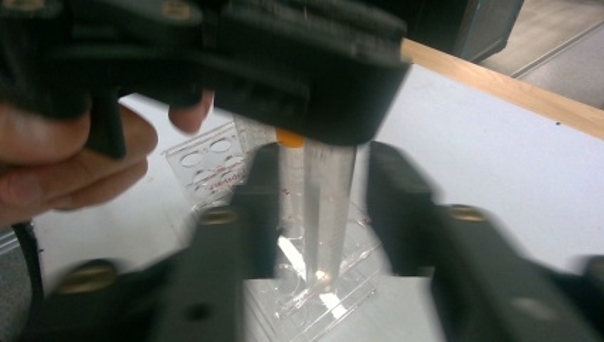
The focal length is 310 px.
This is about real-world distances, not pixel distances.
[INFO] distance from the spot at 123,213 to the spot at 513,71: 205.4 centimetres
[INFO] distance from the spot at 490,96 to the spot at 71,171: 43.5 centimetres
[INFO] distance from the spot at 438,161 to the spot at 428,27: 124.7 centimetres
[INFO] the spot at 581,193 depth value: 27.5 centimetres
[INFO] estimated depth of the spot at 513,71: 171.7 centimetres
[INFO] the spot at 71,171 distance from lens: 11.7 centimetres
